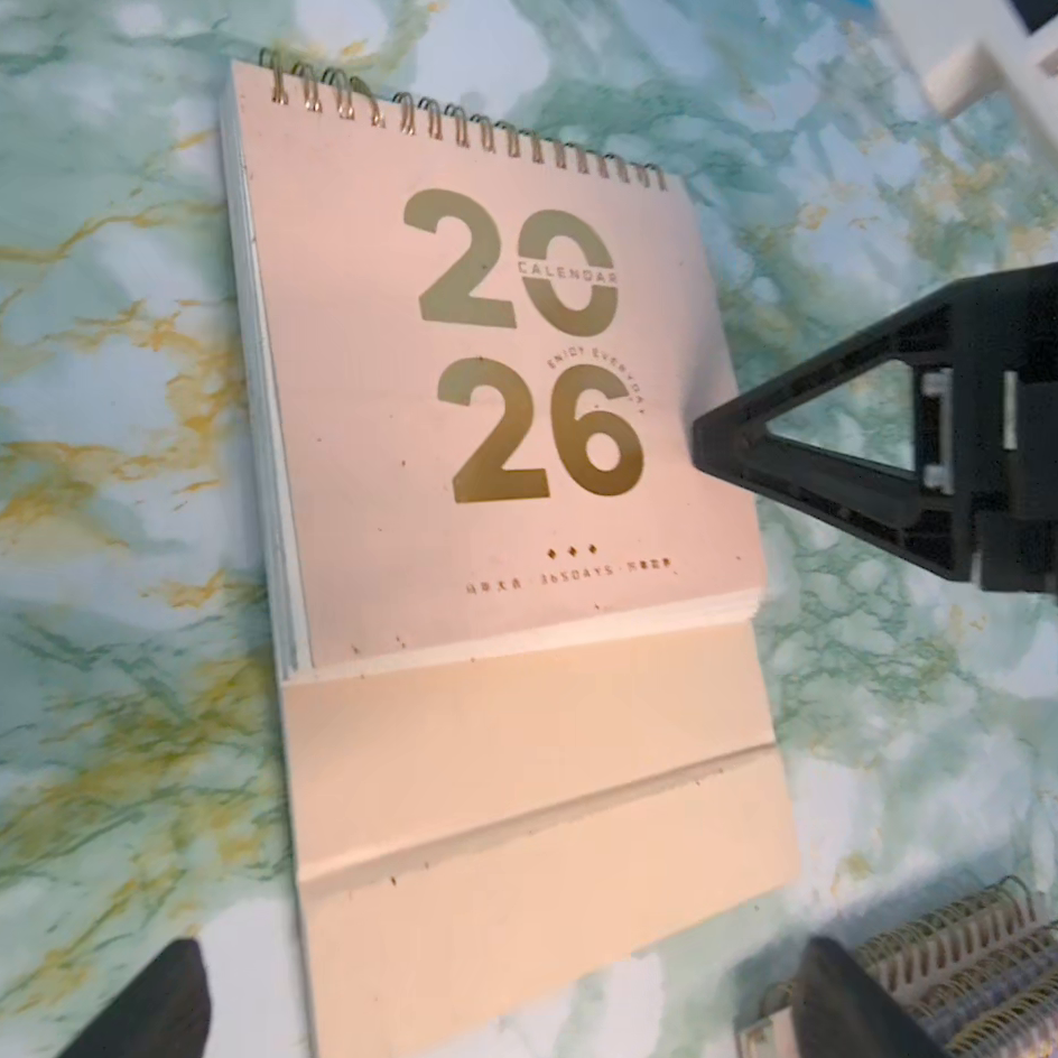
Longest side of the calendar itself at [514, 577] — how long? Best guess, 226 millimeters.
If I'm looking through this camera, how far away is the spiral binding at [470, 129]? The spiral binding at [470, 129] sits about 220 millimeters away.
